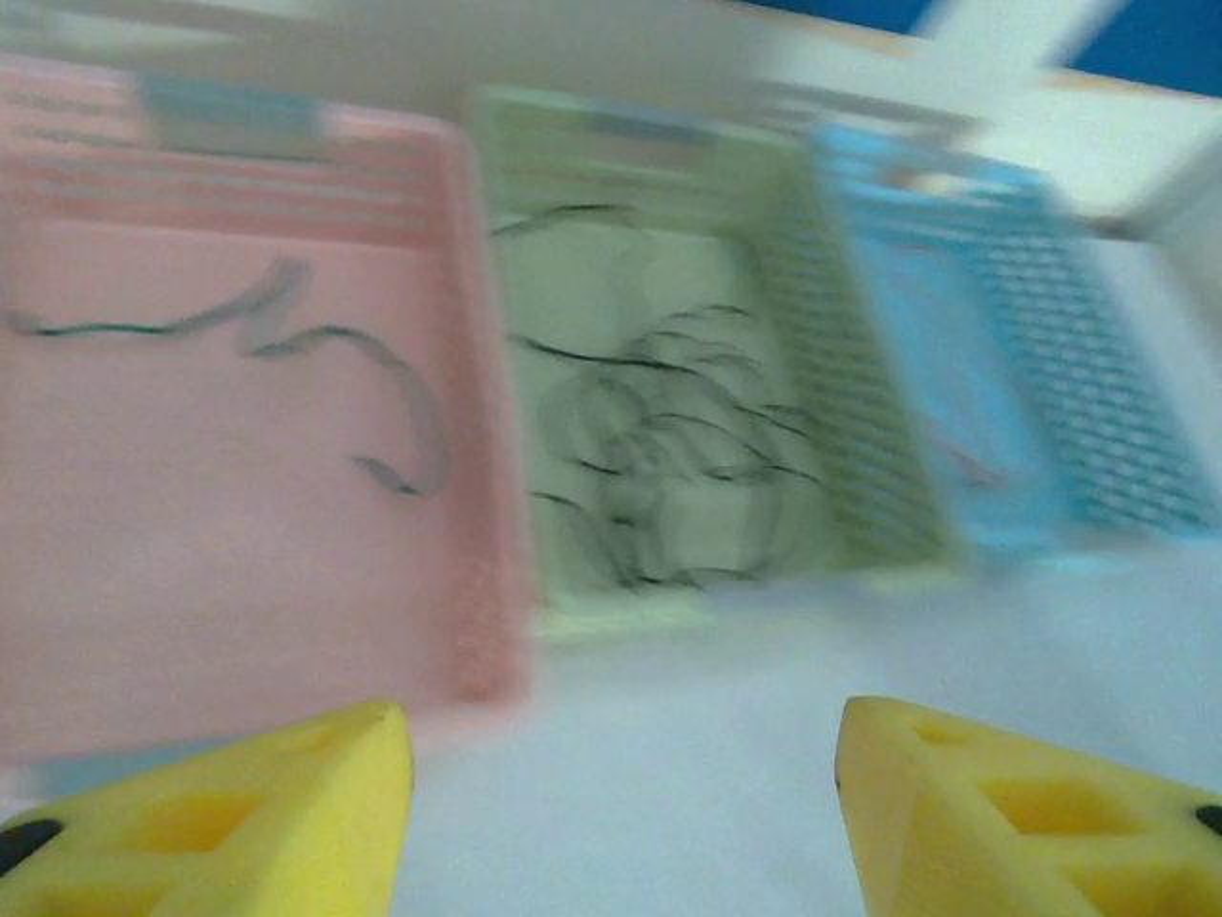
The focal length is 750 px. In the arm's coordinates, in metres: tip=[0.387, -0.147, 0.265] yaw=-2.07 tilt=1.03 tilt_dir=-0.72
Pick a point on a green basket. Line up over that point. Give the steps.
Green basket: at (556, 612)
Spot straight below the gripper: (411, 857)
Error right in the picture ≈ 0.034 m
Error up in the picture ≈ 0.076 m
Picture right, in the arm's axes = (cos(yaw), sin(yaw)) = (cos(-2.07), sin(-2.07)) = (-0.479, -0.878)
Picture up, in the arm's axes = (-sin(yaw), cos(yaw)) = (0.878, -0.479)
Move = error right * picture right + error up * picture up = 0.034 * (-0.479, -0.878) + 0.076 * (0.878, -0.479) = (0.050, -0.066) m
Target = tip + move = (0.387, -0.147) + (0.050, -0.066) = (0.437, -0.213) m
Length of the move = sqrt(0.050^2 + (-0.066)^2) = 0.083 m
Lined up already (within 0.02 m)? 0.083 >= 0.02, so no
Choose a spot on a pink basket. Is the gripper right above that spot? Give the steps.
Pink basket: at (480, 575)
Spot straight below the gripper: (411, 857)
Error right in the picture ≈ 0.010 m
Error up in the picture ≈ 0.101 m
Picture right, in the arm's axes = (cos(yaw), sin(yaw)) = (cos(-2.07), sin(-2.07)) = (-0.479, -0.878)
Picture up, in the arm's axes = (-sin(yaw), cos(yaw)) = (0.878, -0.479)
Move = error right * picture right + error up * picture up = 0.010 * (-0.479, -0.878) + 0.101 * (0.878, -0.479) = (0.084, -0.057) m
Target = tip + move = (0.387, -0.147) + (0.084, -0.057) = (0.471, -0.204) m
Length of the move = sqrt(0.084^2 + (-0.057)^2) = 0.102 m
Lined up (within 0.02 m)? 0.102 >= 0.02, so no
